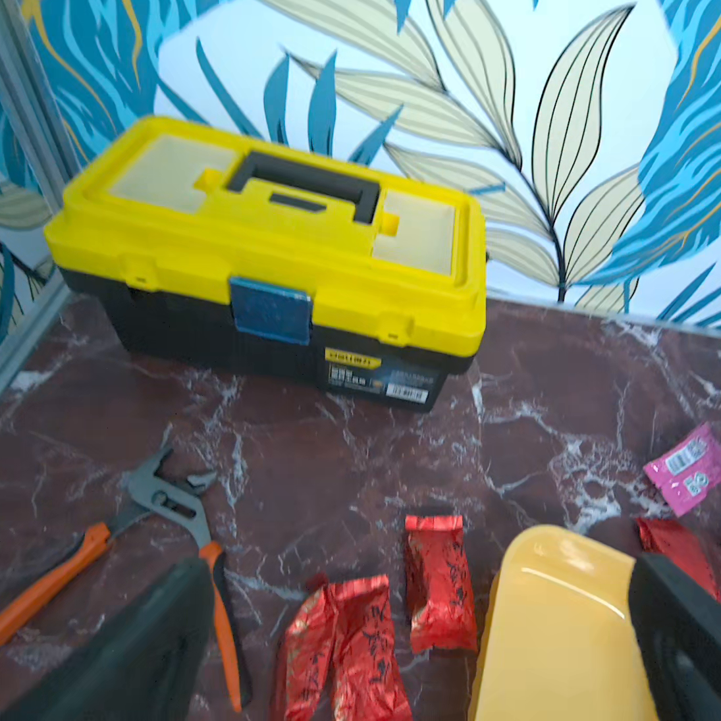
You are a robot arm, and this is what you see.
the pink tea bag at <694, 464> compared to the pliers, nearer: the pliers
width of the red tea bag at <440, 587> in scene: 49 mm
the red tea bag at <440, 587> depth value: 332 mm
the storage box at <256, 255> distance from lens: 322 mm
